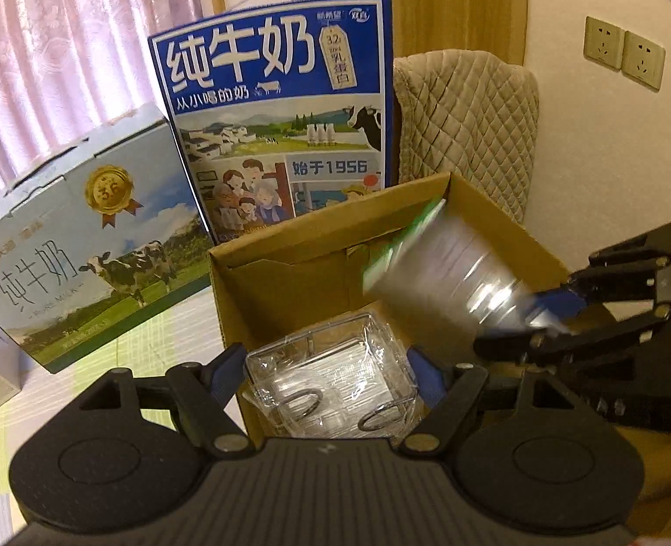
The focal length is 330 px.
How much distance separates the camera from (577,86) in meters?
0.43

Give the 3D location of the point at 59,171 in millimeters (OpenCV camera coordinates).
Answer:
(-240, -89, 198)

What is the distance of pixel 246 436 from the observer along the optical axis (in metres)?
0.06

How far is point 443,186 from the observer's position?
26.4 cm

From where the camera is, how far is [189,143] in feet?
0.99

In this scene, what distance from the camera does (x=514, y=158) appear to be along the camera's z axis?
0.57m

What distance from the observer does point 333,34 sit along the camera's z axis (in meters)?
0.22

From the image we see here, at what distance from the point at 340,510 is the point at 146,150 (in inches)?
11.37

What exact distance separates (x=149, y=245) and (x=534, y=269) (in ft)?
1.13

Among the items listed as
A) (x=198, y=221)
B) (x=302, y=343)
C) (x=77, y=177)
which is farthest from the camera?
(x=198, y=221)

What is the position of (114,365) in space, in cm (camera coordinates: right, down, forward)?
(-24.7, 10.5, 29.5)

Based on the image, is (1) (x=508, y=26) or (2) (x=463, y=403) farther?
(1) (x=508, y=26)

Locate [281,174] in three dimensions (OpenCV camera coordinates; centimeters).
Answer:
(-5.7, -10.4, 33.0)

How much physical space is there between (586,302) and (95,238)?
37.8cm

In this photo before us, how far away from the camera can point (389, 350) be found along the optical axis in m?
0.15

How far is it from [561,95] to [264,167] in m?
0.61

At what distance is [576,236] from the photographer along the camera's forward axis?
594mm

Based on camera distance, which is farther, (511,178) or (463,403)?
(511,178)

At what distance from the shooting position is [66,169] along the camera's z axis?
19.7cm

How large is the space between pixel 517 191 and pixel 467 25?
1.236 ft

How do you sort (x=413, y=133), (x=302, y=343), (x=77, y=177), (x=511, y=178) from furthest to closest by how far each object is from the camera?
(x=511, y=178) > (x=413, y=133) > (x=77, y=177) > (x=302, y=343)

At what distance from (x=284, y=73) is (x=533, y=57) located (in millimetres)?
587

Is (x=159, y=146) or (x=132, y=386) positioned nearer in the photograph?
(x=132, y=386)
